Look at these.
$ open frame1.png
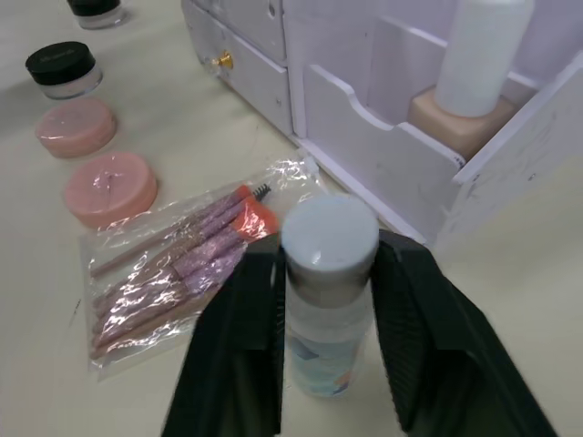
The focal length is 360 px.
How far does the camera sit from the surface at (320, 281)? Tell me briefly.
3.2 inches, roughly.
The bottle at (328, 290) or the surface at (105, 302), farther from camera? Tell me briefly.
The surface at (105, 302), I'd say.
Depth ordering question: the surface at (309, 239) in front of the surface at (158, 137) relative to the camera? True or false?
true
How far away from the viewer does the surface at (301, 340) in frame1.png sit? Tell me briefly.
4.2 inches or so.
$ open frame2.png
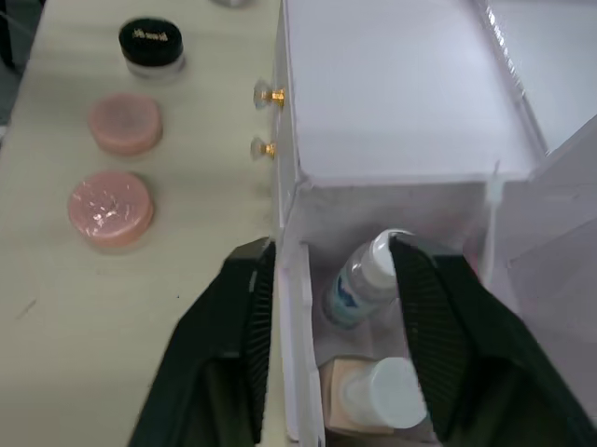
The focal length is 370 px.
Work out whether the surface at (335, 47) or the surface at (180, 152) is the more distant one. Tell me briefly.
The surface at (180, 152) is farther.
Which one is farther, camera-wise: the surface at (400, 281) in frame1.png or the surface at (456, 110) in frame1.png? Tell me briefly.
That's the surface at (456, 110) in frame1.png.
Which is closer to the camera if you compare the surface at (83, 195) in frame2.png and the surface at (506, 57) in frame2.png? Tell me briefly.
The nearer one is the surface at (506, 57) in frame2.png.
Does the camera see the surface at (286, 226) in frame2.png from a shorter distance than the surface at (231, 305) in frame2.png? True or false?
false
